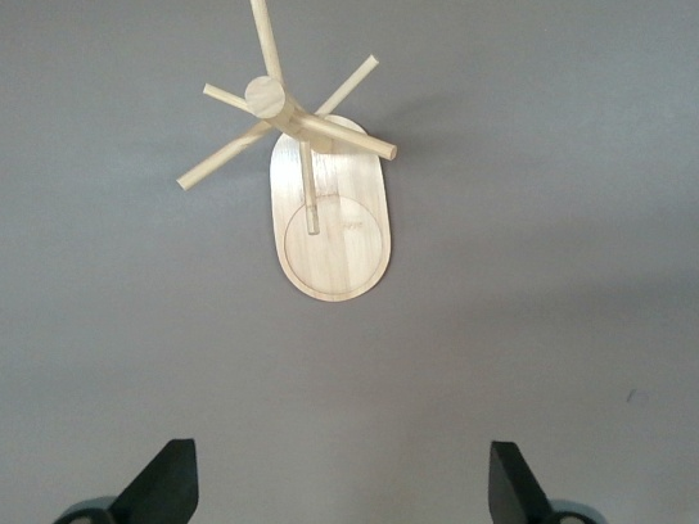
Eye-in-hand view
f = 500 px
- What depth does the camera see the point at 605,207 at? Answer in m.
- Close to 0.586 metres.
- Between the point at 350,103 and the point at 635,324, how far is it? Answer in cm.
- ~44.3 centimetres
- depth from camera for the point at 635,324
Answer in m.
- Somewhere near 0.600 metres.
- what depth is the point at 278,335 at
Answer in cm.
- The camera is 63.4 centimetres from the point at 278,335.
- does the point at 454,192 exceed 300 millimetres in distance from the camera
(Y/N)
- Y
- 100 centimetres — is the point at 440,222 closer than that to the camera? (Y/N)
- Y
